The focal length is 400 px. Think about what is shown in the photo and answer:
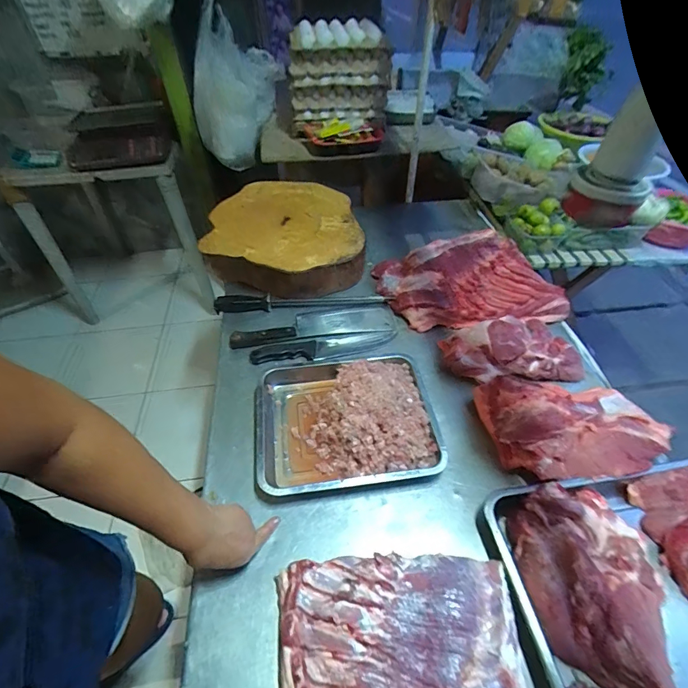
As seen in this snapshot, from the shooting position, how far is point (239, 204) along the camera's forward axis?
1.033 m

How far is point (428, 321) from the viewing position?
2.907 ft

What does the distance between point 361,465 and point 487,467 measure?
8.46 inches

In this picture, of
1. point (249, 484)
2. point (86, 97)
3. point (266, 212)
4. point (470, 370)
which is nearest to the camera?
point (249, 484)

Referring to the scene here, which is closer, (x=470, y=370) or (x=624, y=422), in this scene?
(x=624, y=422)

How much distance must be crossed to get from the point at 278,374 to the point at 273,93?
116.4cm

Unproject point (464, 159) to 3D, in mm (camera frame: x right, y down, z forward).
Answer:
(378, -577, 1256)

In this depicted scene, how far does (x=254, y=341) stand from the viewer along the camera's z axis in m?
0.864

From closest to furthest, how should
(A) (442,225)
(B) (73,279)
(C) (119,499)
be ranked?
1. (C) (119,499)
2. (A) (442,225)
3. (B) (73,279)

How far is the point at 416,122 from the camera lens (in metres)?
1.118

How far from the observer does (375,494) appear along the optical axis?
2.116 ft

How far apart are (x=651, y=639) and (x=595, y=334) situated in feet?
5.712

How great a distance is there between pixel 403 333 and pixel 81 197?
1.913m

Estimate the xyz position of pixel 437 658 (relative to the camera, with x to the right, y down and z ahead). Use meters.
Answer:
(0.108, 0.364, 0.465)

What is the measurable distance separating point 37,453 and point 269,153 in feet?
3.551

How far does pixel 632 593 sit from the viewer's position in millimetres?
500

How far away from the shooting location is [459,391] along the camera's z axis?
2.611ft

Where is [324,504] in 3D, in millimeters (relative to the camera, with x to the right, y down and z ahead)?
(-30, 253, 631)

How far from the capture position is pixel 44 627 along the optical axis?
0.349 m

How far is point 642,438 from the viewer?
0.643 m

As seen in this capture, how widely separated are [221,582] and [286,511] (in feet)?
0.418

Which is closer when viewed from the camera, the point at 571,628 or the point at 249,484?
the point at 571,628

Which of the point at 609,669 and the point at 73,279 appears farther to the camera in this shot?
the point at 73,279
